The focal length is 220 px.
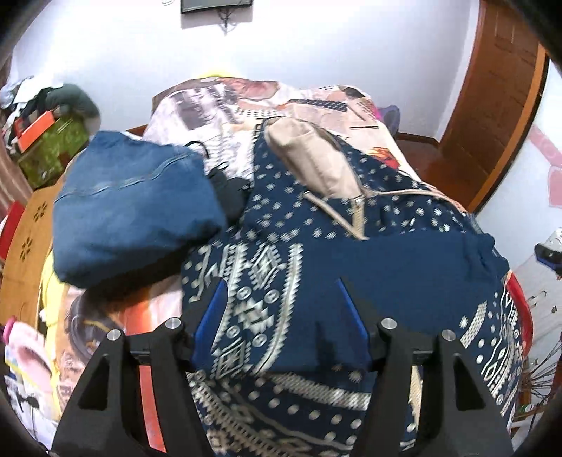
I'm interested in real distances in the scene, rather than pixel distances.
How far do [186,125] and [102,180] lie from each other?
0.891ft

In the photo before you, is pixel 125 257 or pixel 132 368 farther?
pixel 125 257

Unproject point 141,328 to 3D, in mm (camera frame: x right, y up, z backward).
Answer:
(-201, -142, -239)

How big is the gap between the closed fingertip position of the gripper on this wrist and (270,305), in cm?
8.7

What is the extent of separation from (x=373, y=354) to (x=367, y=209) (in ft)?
0.760

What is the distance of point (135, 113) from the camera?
1015 millimetres

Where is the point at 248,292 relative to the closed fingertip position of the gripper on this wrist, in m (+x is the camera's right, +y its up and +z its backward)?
(-0.033, -0.030, -0.085)

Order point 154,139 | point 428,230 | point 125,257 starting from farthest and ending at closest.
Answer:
point 154,139
point 428,230
point 125,257

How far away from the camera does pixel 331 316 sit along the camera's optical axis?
192 mm

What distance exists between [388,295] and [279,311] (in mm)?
116

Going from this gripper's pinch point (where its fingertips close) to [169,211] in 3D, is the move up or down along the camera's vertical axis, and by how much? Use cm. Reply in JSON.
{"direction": "up", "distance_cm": 5.6}

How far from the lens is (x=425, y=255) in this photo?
22.0cm

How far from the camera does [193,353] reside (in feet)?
0.211

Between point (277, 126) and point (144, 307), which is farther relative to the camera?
point (277, 126)

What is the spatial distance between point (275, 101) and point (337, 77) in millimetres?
959

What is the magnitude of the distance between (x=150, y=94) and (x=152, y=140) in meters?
0.986

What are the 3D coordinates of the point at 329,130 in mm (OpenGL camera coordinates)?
(141, 288, -565)

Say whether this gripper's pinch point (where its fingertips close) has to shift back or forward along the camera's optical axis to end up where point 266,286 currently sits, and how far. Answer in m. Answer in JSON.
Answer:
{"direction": "forward", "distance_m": 0.086}

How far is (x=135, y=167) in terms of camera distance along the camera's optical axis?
26.6 cm

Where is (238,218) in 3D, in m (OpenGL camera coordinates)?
(-0.053, 0.014, -0.266)

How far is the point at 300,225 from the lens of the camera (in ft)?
0.920

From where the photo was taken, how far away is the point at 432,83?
1.178m

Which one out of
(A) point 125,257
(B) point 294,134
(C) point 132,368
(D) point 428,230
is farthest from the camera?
(B) point 294,134

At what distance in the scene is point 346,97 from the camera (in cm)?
60.9

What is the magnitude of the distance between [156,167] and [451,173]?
2127 millimetres

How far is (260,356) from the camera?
17.9cm

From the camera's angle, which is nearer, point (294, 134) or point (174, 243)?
point (174, 243)
